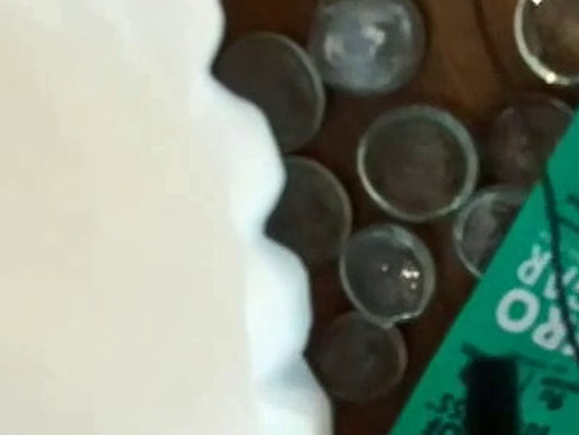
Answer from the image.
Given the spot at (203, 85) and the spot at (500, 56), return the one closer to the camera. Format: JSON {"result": "spot at (203, 85)"}
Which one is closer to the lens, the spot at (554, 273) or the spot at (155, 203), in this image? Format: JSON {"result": "spot at (554, 273)"}
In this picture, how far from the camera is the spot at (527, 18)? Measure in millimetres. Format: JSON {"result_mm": 183}
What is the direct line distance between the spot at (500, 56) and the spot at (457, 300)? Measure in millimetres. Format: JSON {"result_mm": 46}
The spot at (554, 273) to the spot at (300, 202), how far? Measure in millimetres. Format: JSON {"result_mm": 53}
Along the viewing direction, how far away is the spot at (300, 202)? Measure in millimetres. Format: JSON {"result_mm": 206}
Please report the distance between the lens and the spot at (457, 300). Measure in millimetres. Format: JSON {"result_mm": 203}
